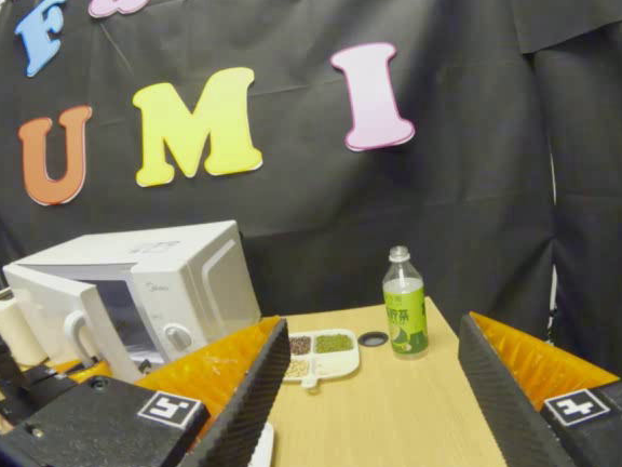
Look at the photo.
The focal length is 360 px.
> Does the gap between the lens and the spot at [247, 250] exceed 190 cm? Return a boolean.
false
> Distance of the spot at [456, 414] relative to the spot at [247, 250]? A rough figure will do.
It's about 65 cm.
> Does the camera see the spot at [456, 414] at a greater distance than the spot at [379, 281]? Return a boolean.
false
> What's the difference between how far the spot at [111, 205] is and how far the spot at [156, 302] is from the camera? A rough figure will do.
The gap is 45 cm.
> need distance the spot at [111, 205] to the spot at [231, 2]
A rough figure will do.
75 cm or so.
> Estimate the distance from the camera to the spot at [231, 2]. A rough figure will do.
It's roughly 76 cm from the lens.
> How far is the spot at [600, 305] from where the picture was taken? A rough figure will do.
The spot at [600, 305] sits about 58 cm away.
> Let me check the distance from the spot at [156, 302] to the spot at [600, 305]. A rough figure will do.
roughly 90 cm
